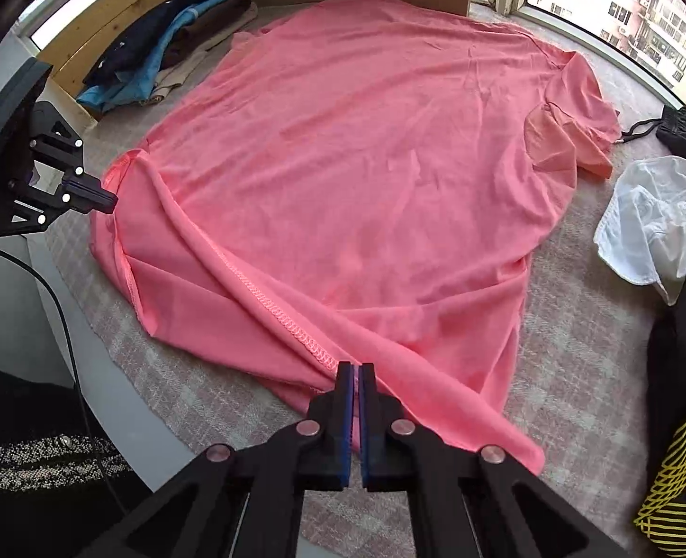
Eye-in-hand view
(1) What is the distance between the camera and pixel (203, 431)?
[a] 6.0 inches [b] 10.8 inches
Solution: a
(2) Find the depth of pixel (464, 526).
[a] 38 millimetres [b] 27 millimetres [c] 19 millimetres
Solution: a
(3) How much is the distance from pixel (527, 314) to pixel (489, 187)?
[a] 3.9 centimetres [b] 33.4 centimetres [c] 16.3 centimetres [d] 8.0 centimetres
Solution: d
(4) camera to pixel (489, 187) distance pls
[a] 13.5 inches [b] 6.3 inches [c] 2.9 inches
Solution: b
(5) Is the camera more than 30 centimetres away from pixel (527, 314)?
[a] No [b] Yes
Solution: a
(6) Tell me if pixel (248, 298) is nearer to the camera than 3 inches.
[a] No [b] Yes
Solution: a
